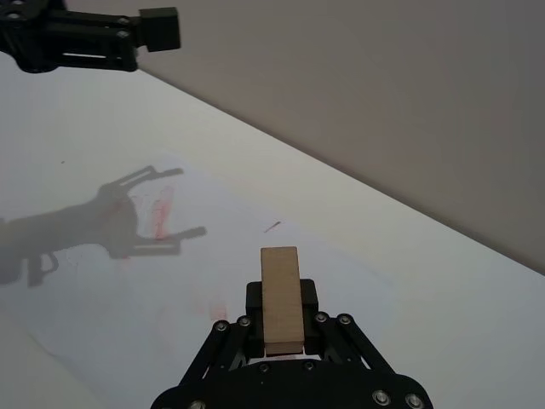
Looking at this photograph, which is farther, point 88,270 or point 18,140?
point 18,140

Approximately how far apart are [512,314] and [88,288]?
13.91 inches

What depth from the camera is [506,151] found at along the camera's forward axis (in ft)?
0.942

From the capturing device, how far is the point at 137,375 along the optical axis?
23.4 centimetres

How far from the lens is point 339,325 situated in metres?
0.142

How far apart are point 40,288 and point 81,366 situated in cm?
8.1

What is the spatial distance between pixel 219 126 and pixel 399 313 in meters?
0.299

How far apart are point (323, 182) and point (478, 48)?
0.185 meters

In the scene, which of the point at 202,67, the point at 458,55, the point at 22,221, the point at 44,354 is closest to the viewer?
the point at 44,354

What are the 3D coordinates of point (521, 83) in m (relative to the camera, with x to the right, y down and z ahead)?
(0.192, -0.094, 0.256)

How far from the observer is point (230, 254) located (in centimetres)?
30.2

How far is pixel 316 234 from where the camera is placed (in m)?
0.323

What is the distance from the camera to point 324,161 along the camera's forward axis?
425mm

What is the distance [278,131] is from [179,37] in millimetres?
272

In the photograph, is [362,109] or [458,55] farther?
[362,109]

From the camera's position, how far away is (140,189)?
13.64 inches

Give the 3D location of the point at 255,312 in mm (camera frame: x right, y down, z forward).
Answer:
(-8, 48, 151)

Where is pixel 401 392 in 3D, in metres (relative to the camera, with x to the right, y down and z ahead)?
(0.038, 0.055, 0.098)

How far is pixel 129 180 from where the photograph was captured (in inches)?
13.92

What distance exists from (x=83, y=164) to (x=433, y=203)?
38.2 cm

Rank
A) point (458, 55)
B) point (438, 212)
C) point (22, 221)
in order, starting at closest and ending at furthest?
point (458, 55) → point (22, 221) → point (438, 212)

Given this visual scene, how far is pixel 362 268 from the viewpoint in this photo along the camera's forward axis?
0.988 feet

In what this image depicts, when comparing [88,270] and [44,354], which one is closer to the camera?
[44,354]
